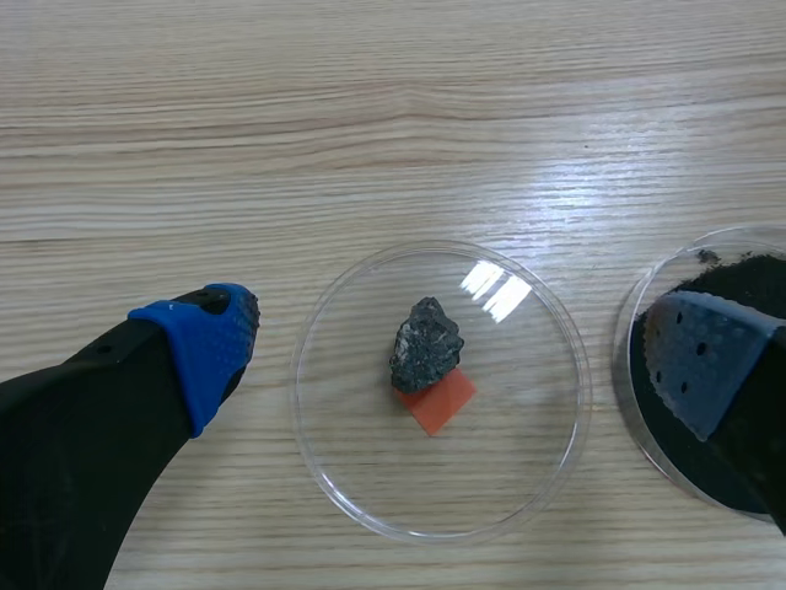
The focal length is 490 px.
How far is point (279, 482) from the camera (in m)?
0.156
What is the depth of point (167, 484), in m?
0.156
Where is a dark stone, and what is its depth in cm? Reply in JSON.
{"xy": [430, 343], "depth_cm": 14.8}
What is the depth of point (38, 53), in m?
0.191
